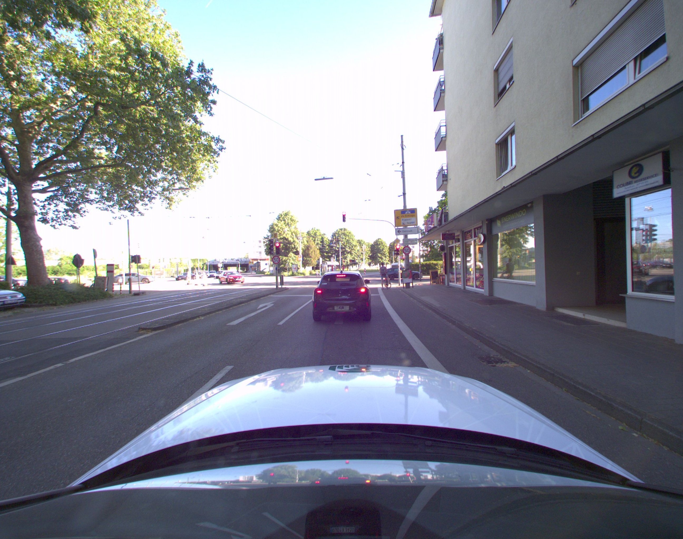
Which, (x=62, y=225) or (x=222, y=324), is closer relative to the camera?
(x=222, y=324)

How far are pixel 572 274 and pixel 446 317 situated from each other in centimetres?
355

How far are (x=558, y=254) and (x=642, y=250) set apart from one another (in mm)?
2369

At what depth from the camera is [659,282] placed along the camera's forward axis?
4.53m

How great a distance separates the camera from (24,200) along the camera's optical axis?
47.3 ft

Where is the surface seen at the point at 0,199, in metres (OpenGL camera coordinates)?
(-16.69, 3.25, -12.32)

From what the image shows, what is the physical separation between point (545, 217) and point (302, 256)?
5052 cm

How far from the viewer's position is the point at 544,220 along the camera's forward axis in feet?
23.1

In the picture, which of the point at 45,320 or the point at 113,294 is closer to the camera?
the point at 45,320

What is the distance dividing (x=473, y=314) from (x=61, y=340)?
32.6 ft

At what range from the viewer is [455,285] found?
50.1ft

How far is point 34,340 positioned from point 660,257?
12657 mm

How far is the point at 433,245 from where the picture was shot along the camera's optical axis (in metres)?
41.7

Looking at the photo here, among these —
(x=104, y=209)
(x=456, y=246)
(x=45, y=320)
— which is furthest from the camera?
(x=104, y=209)

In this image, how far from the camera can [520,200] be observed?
7.62 m

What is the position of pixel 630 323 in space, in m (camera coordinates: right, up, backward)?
(5.42, -1.05, -4.87)

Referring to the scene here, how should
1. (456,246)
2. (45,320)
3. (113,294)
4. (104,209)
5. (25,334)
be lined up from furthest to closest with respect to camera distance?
(104,209) > (113,294) > (456,246) > (45,320) > (25,334)

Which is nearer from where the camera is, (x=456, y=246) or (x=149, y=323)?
(x=149, y=323)

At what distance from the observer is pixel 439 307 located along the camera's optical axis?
8565 millimetres

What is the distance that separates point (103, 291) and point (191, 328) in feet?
47.5

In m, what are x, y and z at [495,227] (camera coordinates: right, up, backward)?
(5.89, 1.58, -10.08)

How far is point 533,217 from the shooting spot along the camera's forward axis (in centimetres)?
752

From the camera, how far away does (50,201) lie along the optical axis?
16.9 m
